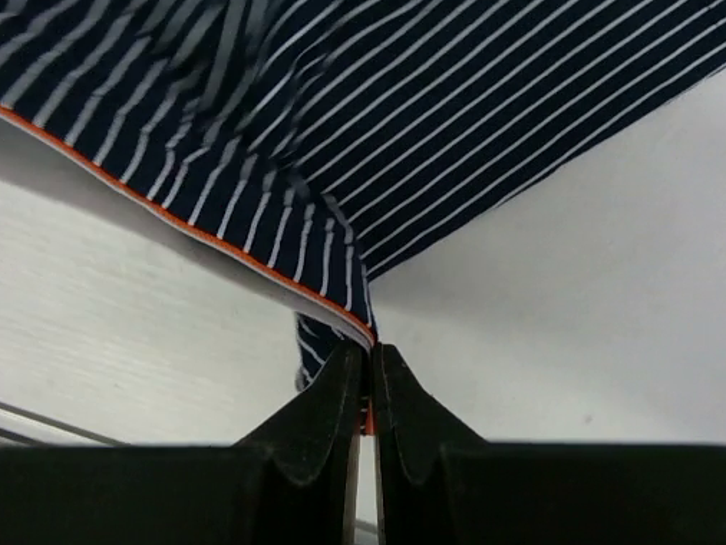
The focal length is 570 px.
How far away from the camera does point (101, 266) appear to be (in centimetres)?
20.6

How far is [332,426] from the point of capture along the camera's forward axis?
8.8cm

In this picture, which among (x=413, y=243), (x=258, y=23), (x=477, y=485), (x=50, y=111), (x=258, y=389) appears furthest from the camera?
(x=258, y=389)

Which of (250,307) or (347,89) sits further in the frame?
(250,307)

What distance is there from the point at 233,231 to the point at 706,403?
20.8cm

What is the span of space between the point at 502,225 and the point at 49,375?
186mm

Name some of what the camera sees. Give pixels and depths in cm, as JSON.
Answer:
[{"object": "underwear", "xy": [386, 76], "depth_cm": 17.6}]

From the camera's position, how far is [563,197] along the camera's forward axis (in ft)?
0.65

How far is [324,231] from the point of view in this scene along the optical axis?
177mm

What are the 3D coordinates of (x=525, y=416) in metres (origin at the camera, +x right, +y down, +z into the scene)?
(0.069, 0.061, 0.237)

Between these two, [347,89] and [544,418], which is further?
[544,418]

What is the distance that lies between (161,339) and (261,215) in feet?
0.26

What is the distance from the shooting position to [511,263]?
0.21 metres

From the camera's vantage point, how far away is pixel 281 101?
0.18 m

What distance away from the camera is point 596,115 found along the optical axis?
183 millimetres

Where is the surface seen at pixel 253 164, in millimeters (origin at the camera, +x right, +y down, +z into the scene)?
(-35, -34, 179)

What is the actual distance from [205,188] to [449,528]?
0.14 meters

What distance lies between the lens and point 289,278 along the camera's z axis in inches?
6.19
